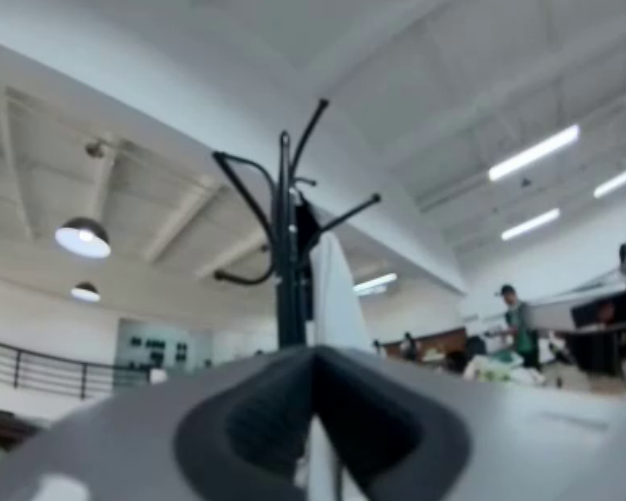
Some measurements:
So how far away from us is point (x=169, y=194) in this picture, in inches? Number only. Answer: 106.7
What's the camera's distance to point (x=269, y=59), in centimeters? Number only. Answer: 145.3
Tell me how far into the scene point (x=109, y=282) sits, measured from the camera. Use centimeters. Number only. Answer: 344.5
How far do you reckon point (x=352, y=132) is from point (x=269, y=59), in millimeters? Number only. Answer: 1002
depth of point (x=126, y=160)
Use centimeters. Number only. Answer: 213.3
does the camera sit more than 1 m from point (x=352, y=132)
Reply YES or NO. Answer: YES
